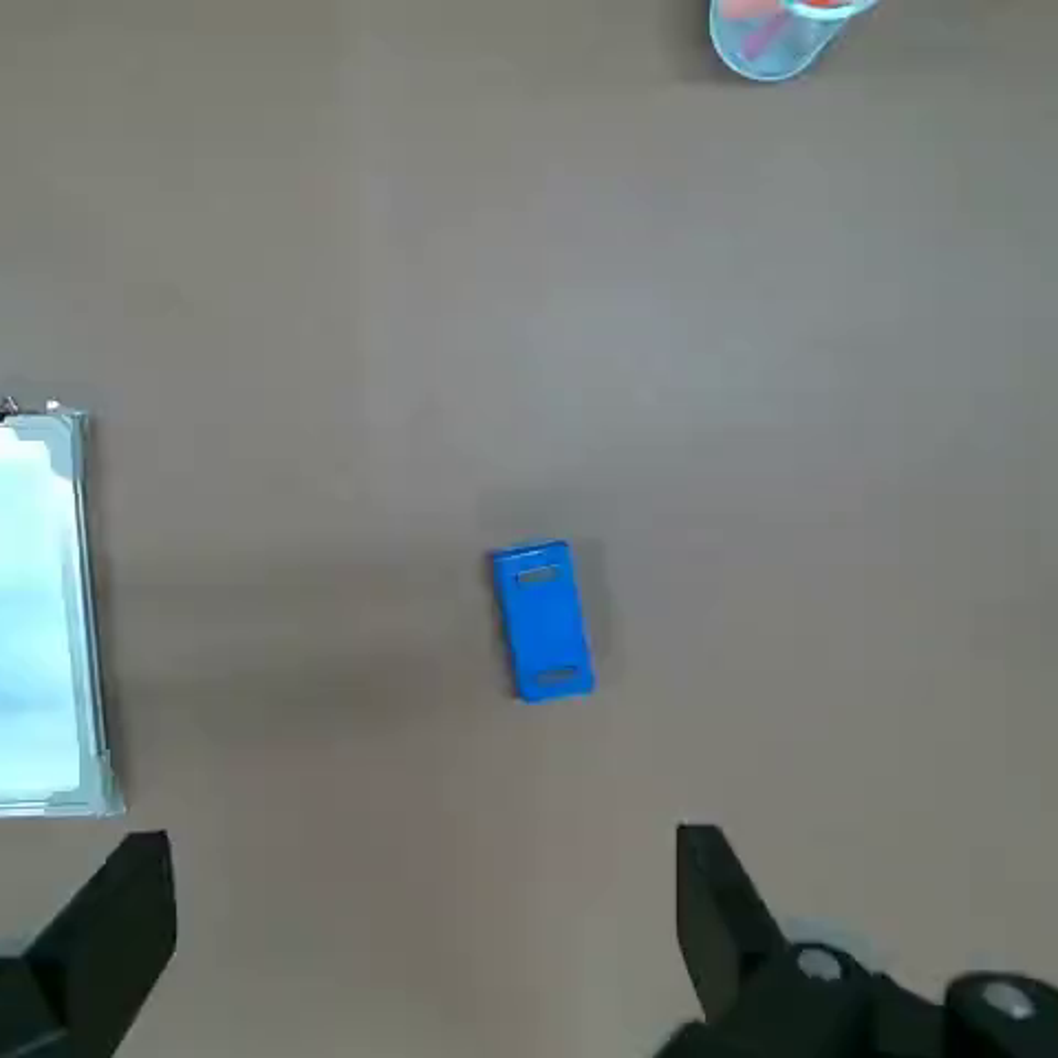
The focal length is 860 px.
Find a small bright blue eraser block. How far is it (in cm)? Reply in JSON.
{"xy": [536, 589], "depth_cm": 59.0}
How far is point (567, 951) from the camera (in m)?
0.654
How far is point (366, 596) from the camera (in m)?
0.625
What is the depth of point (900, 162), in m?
0.589
